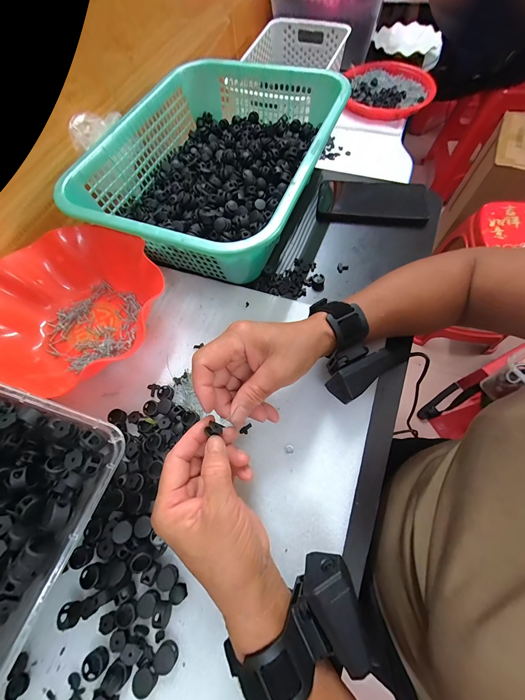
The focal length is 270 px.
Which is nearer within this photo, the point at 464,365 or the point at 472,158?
the point at 464,365

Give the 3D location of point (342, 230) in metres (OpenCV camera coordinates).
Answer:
(0.123, -0.184, 0.417)

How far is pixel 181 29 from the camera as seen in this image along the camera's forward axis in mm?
661

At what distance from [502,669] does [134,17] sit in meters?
1.233

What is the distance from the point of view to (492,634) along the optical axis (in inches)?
6.40

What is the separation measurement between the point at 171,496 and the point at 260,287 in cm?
26.7

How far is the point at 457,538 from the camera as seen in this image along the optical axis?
217 millimetres

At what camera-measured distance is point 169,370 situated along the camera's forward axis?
1.058ft

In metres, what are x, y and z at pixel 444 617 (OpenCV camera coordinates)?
(0.128, 0.189, 0.192)

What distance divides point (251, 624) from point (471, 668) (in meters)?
0.134

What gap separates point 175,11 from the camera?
0.636 meters

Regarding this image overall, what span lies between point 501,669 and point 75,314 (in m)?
0.493

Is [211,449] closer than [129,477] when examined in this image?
Yes

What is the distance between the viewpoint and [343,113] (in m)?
0.669

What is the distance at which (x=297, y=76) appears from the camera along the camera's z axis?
1.364 feet

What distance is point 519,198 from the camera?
1028mm

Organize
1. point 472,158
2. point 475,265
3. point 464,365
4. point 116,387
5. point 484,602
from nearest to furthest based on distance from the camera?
point 484,602 → point 475,265 → point 116,387 → point 464,365 → point 472,158

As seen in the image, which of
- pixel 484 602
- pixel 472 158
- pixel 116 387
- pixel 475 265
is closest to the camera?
pixel 484 602

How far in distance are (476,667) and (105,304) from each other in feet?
1.547

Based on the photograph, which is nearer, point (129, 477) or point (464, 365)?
point (129, 477)

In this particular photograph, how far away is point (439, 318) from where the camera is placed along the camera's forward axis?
0.297 metres

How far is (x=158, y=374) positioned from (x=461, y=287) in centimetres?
34.1

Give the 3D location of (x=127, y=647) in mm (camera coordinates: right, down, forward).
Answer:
(-108, 238, 218)
